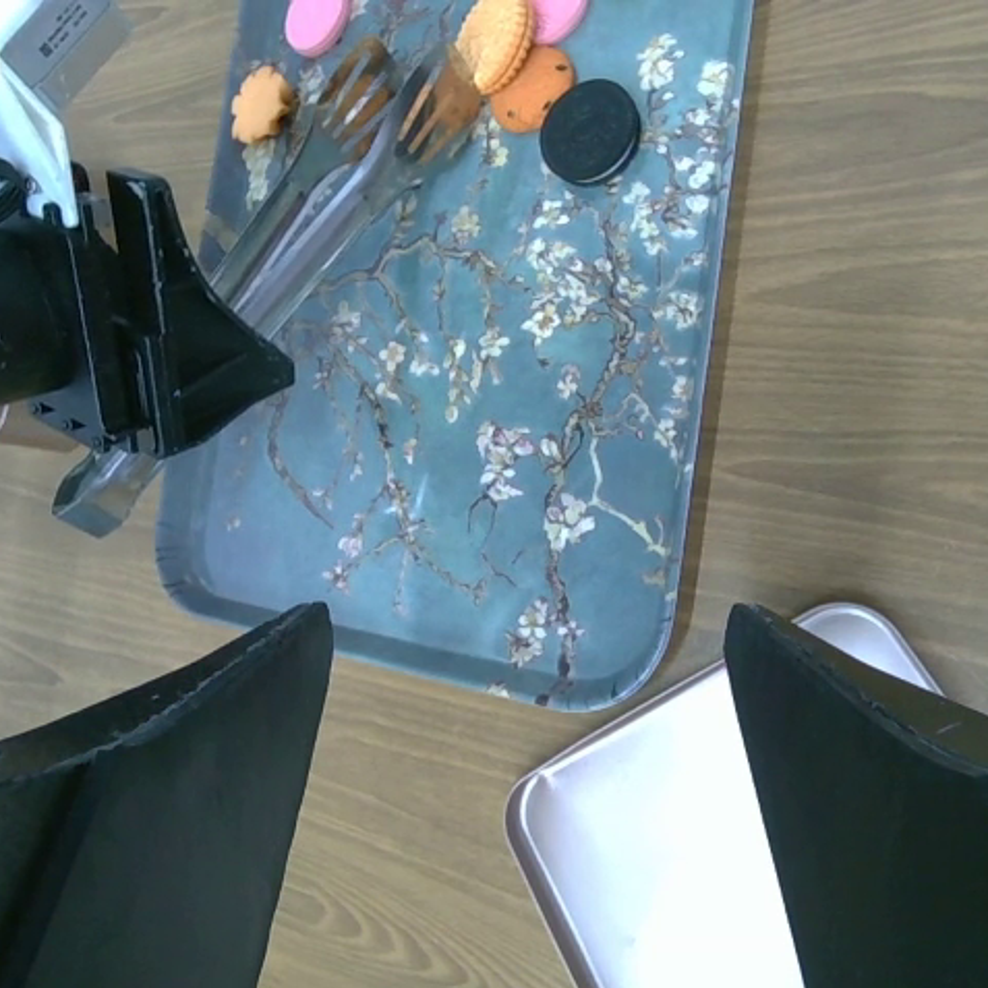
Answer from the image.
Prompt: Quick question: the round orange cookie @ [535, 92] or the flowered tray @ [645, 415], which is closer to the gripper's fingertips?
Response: flowered tray

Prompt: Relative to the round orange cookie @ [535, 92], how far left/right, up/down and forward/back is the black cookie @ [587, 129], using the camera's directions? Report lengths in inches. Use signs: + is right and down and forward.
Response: [0.9, 1.0, -0.6]

